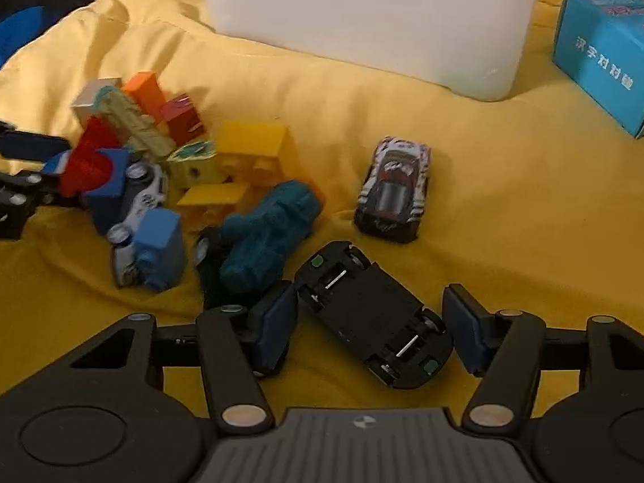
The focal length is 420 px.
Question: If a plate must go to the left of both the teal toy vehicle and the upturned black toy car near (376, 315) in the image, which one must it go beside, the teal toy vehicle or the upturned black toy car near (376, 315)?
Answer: the teal toy vehicle

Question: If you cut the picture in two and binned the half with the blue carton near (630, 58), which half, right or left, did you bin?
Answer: right

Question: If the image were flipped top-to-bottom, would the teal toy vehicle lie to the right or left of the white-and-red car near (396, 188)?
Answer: left

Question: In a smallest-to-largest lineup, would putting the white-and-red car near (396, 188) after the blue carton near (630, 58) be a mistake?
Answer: yes

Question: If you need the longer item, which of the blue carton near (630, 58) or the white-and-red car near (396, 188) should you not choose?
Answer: the white-and-red car

